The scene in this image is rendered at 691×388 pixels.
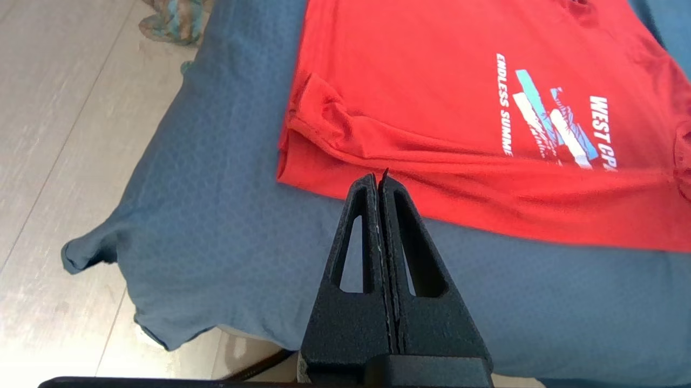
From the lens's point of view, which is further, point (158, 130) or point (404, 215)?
point (158, 130)

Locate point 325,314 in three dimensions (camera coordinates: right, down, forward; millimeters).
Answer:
(-4, 26, 78)

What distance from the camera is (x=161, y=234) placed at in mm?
248

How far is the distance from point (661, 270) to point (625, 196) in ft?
0.34

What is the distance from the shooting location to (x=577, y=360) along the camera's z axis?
37.5 centimetres

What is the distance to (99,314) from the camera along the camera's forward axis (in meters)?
0.68

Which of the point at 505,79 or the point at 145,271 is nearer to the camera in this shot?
the point at 145,271

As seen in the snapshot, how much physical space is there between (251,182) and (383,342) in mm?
201

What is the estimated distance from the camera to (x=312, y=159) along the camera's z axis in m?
0.25

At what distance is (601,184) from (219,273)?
392 mm

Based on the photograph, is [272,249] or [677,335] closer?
[272,249]

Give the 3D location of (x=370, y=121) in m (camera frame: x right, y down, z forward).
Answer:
(0.020, -0.060, 0.272)

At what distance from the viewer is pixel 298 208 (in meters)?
0.26

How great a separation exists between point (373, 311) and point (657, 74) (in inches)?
25.75

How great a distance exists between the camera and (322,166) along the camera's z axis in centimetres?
24.9

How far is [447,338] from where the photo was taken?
73mm

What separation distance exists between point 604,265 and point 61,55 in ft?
3.54

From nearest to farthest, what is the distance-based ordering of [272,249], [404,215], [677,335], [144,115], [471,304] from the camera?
[404,215] < [272,249] < [471,304] < [677,335] < [144,115]

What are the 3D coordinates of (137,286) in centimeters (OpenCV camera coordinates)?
(-16.4, 7.0, 27.6)

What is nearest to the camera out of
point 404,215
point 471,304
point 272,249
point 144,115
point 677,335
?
point 404,215

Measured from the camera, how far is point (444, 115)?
1.045 feet

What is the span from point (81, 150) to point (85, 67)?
204 millimetres

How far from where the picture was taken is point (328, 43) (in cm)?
28.3
